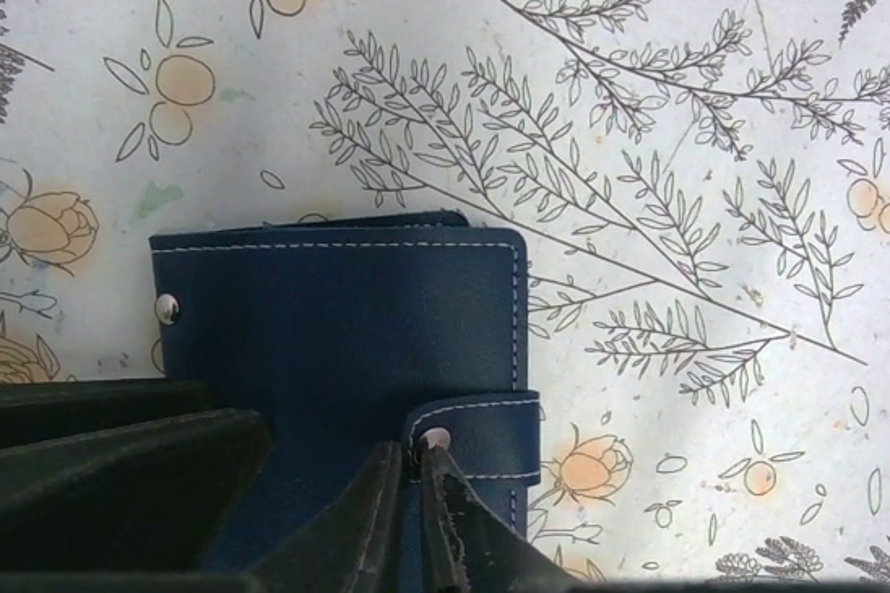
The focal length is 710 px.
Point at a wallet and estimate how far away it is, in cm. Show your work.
Pixel: (348, 320)
Edge pixels: (218, 401), (526, 372)
Apparent span = √((526 - 218)² + (401 - 372)²) = 309 px
Real span ≈ 6.8 cm
Distance = focal length × real span / apparent span = 710 × 6.8 / 309 = 15.6 cm
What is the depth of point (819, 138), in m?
0.176
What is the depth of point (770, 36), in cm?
17.1
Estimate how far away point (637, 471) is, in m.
0.181
